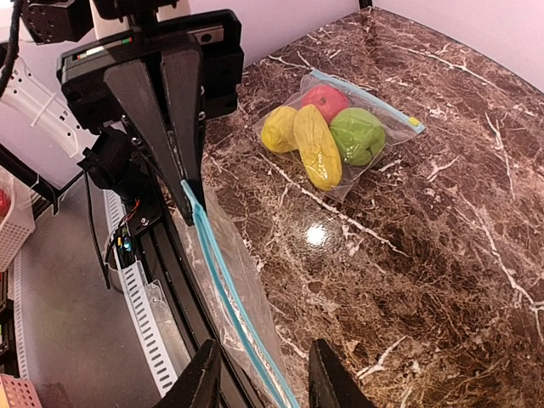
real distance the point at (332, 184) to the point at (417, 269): 14.9 centimeters
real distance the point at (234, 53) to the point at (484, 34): 63.3 centimeters
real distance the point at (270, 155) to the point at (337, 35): 38.9 centimeters
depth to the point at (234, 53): 15.5 centimeters
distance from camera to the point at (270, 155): 46.7 centimeters
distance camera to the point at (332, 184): 35.5 centimeters
